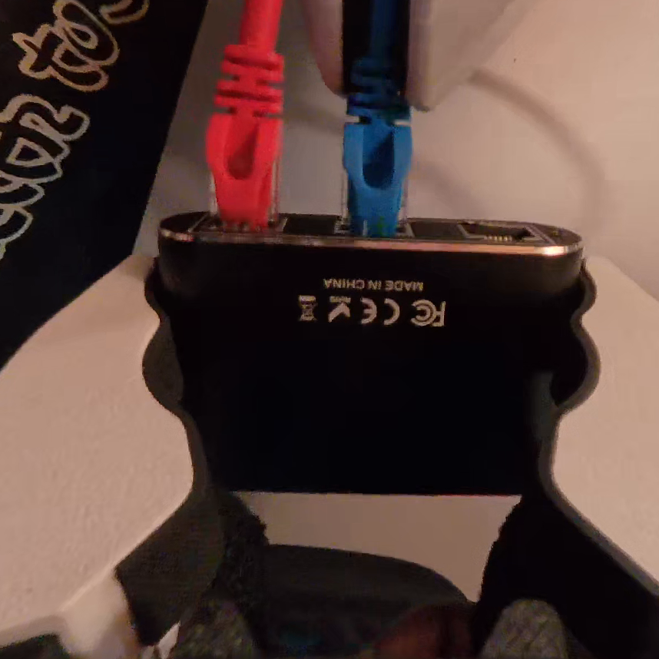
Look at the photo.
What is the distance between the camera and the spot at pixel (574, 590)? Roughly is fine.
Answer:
7 centimetres
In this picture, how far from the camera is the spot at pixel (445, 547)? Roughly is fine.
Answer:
21 centimetres
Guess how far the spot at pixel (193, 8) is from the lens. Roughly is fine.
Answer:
21 centimetres
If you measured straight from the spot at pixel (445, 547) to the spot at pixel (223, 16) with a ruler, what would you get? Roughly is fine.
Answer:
19 centimetres
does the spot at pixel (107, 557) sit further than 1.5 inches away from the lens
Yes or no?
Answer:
yes
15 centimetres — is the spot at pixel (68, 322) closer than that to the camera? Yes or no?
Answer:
yes
